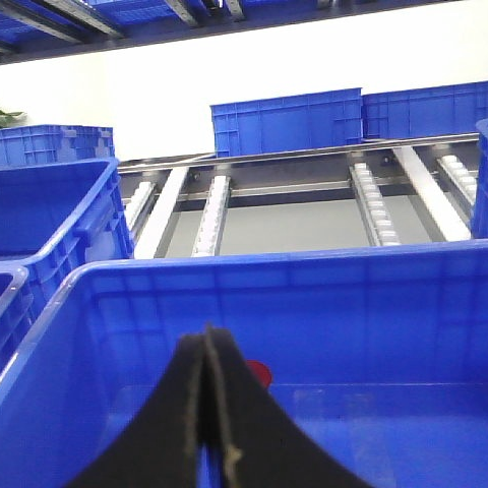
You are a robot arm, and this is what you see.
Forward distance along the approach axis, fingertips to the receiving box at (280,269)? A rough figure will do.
Roughly 33 centimetres.

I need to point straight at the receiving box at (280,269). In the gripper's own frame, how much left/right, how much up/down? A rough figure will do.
Right: 7 centimetres / down: 13 centimetres.

